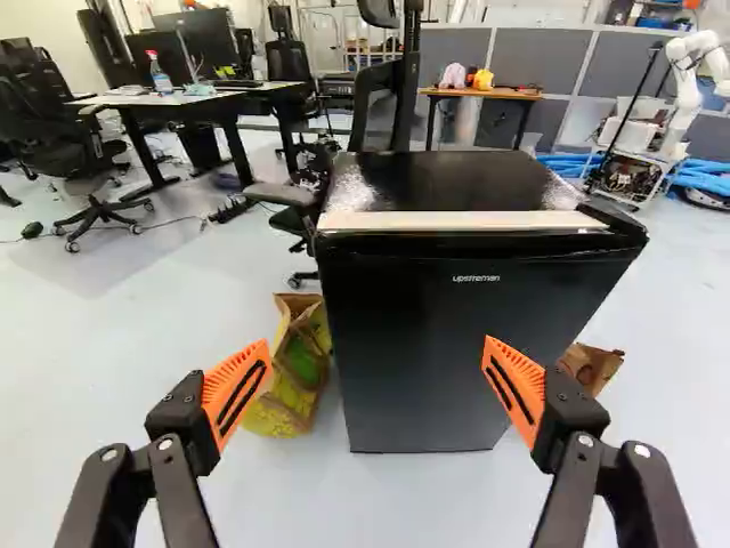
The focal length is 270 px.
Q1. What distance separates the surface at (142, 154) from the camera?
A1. Approximately 7.6 feet

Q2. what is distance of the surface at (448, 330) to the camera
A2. Approximately 1.6 feet

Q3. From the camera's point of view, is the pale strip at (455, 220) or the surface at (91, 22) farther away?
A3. The surface at (91, 22)

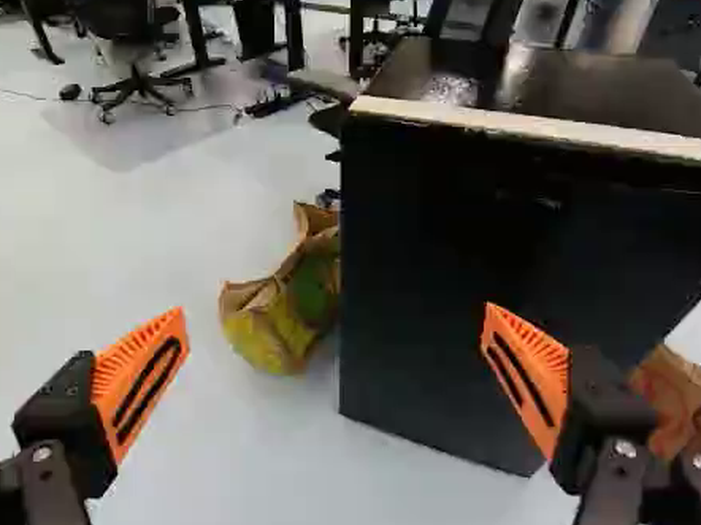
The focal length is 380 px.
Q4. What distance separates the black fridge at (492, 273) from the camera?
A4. Approximately 1.7 feet

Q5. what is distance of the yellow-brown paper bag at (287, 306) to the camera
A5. Approximately 3.4 feet

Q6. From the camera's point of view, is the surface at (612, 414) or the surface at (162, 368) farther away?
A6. The surface at (162, 368)

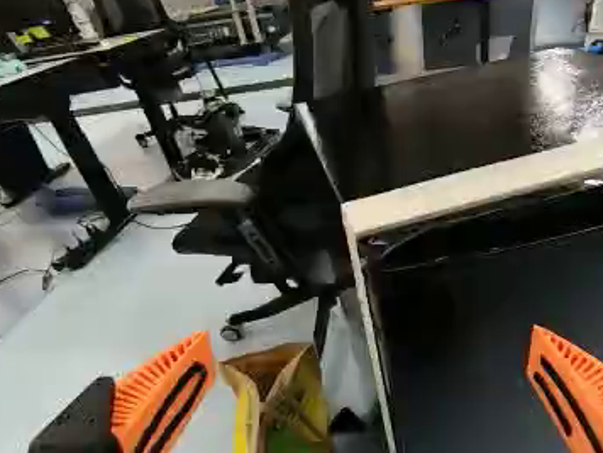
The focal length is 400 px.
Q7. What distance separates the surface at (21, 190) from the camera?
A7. Approximately 10.3 feet

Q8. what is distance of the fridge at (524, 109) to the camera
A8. Approximately 1.4 feet

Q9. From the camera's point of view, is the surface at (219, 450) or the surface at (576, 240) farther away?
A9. The surface at (219, 450)

